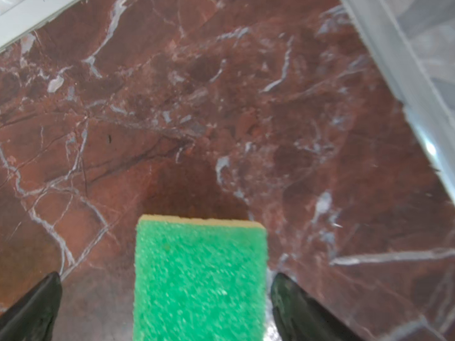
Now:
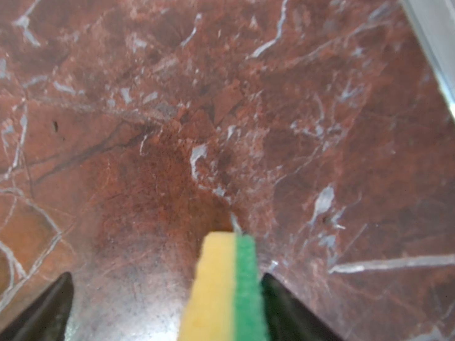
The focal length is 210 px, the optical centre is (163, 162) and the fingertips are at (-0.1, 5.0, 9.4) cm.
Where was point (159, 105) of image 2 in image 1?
[192, 125]
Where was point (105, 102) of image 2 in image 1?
[150, 121]
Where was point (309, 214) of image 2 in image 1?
[311, 214]
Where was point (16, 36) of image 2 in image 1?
[84, 70]
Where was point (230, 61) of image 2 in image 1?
[247, 94]
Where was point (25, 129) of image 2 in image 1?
[85, 140]
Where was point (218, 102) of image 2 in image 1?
[238, 124]
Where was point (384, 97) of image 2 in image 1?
[365, 123]
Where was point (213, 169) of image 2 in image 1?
[234, 176]
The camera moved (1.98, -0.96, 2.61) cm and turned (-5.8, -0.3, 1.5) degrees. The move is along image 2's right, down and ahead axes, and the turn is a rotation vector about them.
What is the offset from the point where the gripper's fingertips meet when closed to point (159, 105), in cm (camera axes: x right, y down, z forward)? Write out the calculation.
Same point in image 1: (192, 125)
Lens distortion: small
With the camera's turn undone = (192, 125) rotated by (5.8, 0.3, -1.5) degrees = (193, 102)
Shift in x = 193 - 159 = 34 px
Pixels from centre = 193 - 163 = 30 px
Depth = (focal length * move right - pixels from centre * move ahead) / shift = (210 * 1.98 - 30 * 2.61) / 34 = (415.8 - 78.3) / 34 = 337.5 / 34 = 9.9 cm
Right of the camera: about -0.2 cm
Down from the camera: about -2.5 cm
Offset = (right, down, depth) - fingertips = (-0.2, -2.5, 9.9) - (-0.1, 5.0, 9.4) = (-0.1, -7.5, 0.5) cm
Would the fingertips close on that exact spot? no
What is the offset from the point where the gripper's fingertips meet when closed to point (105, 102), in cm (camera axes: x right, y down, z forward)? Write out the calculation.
Same point in image 1: (150, 121)
Lens distortion: small
With the camera's turn undone = (150, 121) rotated by (5.8, 0.3, -1.5) degrees = (149, 99)
Shift in x = 149 - 105 = 44 px
Pixels from centre = 149 - 163 = -14 px
Depth = (focal length * move right - pixels from centre * move ahead) / shift = (210 * 1.98 - (-14) * 2.61) / 44 = (415.8 - (-36.54)) / 44 = 452.34 / 44 = 10.3 cm
Right of the camera: about -2.9 cm
Down from the camera: about -2.8 cm
Offset = (right, down, depth) - fingertips = (-2.9, -2.8, 10.3) - (-0.1, 5.0, 9.4) = (-2.8, -7.8, 0.9) cm
Would the fingertips close on that exact spot? no
